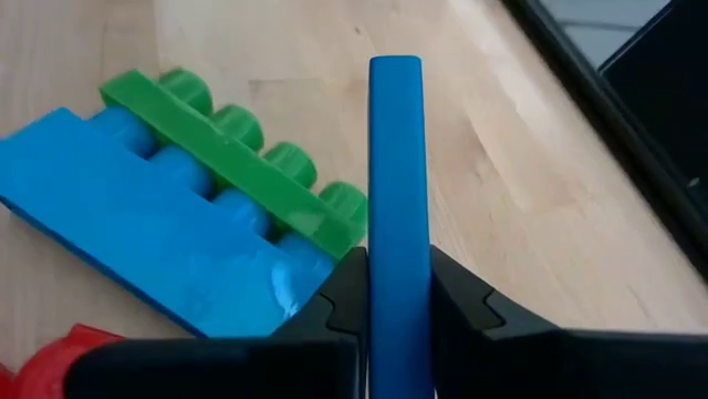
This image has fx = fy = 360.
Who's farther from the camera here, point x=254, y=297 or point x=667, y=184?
Point x=667, y=184.

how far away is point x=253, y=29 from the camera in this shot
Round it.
23 centimetres.

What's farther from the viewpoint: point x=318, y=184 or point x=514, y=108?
Point x=514, y=108.

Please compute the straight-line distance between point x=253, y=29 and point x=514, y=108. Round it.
19 centimetres.

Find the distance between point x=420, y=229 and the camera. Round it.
9 centimetres.

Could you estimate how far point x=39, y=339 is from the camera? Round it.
13 centimetres.

